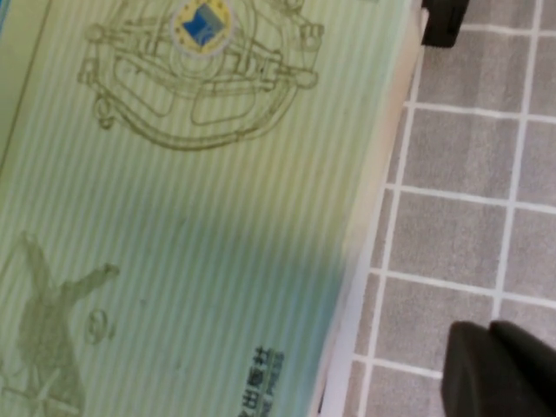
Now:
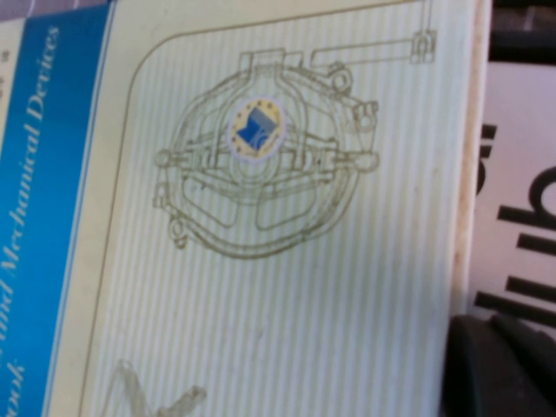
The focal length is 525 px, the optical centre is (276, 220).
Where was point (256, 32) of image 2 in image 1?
out of view
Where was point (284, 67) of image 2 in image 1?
out of view
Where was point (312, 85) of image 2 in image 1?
out of view
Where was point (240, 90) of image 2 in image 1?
out of view
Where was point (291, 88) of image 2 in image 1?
out of view
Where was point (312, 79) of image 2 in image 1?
out of view
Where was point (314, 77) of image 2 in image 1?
out of view
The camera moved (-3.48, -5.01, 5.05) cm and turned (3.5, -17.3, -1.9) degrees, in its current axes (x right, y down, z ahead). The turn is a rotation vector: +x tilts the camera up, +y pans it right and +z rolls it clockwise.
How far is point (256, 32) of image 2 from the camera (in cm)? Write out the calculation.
Match in image 1: out of view, so can't triangulate
Depth by eye: about 13.4 cm
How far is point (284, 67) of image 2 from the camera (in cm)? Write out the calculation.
Match in image 1: out of view, so can't triangulate
Depth by eye: about 13.0 cm
